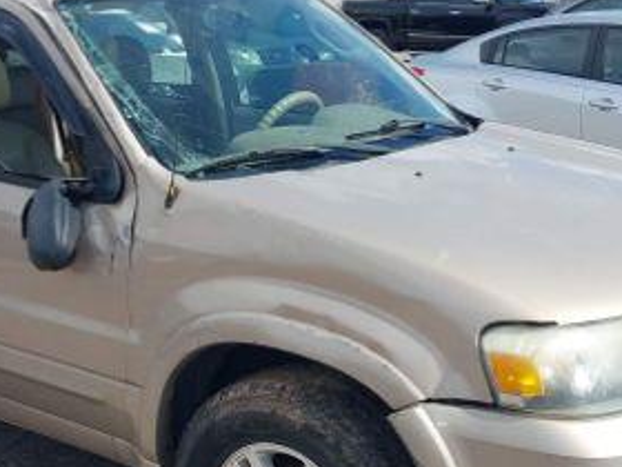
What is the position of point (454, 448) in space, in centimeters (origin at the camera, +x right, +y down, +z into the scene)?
(33, 50, 289)

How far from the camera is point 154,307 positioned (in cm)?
345

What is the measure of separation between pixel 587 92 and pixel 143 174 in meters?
5.95

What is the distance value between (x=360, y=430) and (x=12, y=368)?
1400mm

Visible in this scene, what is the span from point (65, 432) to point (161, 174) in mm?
975

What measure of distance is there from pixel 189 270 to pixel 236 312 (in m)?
0.21

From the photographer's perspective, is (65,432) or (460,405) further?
(65,432)

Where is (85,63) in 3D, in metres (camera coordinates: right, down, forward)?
(-0.68, -0.51, 3.70)

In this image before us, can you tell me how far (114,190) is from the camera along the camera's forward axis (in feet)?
11.6

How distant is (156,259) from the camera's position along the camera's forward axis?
343cm

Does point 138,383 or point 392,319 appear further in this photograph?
point 138,383

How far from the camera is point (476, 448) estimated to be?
287cm

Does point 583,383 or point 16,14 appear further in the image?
point 16,14

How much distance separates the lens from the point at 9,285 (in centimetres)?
384

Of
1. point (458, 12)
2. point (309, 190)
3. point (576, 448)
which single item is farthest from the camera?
point (458, 12)

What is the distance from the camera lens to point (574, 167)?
3927 millimetres

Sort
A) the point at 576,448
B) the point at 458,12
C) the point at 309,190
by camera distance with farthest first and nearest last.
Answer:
the point at 458,12
the point at 309,190
the point at 576,448

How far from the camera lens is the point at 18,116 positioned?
3.93 metres

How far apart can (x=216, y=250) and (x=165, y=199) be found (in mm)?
246

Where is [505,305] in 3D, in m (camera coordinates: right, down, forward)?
(0.45, 0.17, 2.89)

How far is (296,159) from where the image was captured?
12.1ft

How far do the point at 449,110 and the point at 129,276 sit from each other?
1588mm

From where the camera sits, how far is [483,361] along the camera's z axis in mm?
2875
